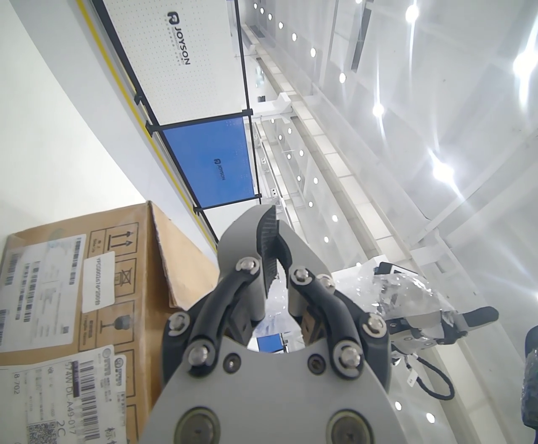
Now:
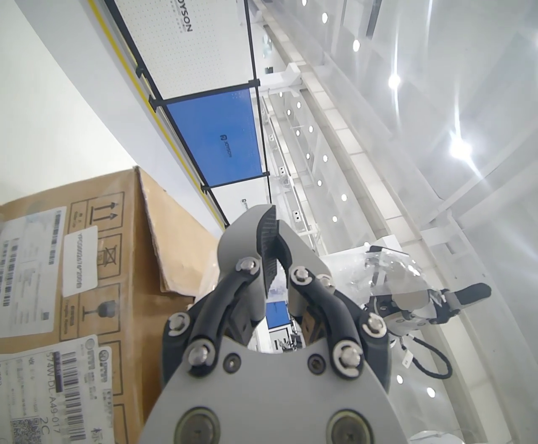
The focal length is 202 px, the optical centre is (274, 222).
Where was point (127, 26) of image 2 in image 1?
[128, 57]
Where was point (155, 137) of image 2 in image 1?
[150, 160]
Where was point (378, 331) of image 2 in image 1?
on the gripper
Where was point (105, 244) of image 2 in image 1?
[121, 267]
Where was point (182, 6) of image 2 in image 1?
[181, 41]
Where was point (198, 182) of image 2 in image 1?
[190, 203]
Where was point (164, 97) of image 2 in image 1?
[160, 123]
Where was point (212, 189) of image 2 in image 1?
[205, 210]
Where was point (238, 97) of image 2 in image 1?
[232, 124]
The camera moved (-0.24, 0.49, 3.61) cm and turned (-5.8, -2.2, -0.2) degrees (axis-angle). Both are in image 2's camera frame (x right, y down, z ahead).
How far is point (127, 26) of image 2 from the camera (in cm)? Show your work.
Same point in image 1: (128, 57)
Lens distortion: too large to triangulate
Depth: about 148.2 cm
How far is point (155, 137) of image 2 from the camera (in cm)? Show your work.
Same point in image 1: (150, 160)
Lens distortion: small
Corrected for the turn = (150, 160) rotated by (5.8, 2.2, 0.2) degrees = (156, 138)
Disparity in x = 156 - 155 = 1 px, too small to triangulate
Depth: about 196.1 cm
